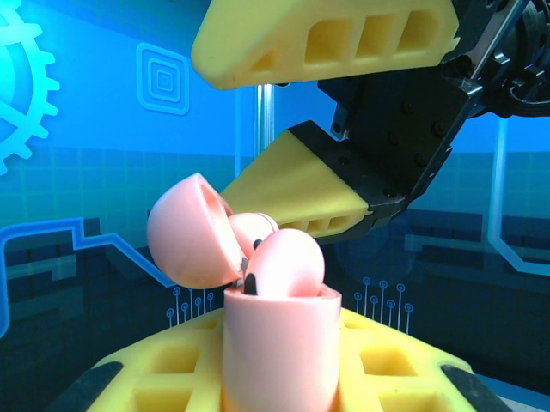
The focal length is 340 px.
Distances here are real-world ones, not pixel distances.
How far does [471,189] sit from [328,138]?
551 mm

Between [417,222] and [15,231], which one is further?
[417,222]

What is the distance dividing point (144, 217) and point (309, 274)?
0.589m

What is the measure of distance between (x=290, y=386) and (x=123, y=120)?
59.5cm

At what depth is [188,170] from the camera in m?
0.682

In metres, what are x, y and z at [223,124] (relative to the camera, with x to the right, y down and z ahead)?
(-0.116, -0.183, 0.757)

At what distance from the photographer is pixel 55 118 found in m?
0.479

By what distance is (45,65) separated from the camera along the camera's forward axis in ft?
1.528

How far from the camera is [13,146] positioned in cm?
44.0

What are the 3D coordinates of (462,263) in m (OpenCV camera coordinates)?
(0.351, 0.108, 0.620)

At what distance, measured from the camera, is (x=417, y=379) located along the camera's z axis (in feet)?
0.209

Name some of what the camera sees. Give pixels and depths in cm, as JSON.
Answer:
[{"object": "pink case", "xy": [279, 343], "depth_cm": 5.8}]

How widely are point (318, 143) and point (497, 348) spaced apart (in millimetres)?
649

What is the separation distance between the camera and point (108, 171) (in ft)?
1.796

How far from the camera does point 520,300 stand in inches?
22.54

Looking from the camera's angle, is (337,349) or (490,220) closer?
(337,349)

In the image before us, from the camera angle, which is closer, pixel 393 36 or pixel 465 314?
pixel 393 36

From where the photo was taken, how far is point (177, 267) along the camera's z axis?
0.090m
